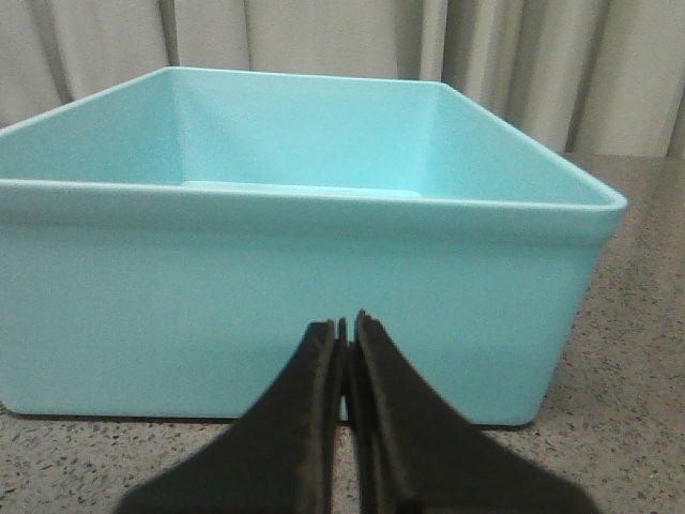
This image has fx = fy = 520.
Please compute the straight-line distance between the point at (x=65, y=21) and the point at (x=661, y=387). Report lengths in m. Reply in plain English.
Around 0.666m.

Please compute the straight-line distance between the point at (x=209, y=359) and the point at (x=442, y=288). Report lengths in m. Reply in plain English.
Around 0.089m.

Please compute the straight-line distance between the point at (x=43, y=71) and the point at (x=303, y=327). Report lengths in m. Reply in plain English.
Around 0.591m.

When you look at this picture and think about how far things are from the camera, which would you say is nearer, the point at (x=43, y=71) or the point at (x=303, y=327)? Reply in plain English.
The point at (x=303, y=327) is nearer.

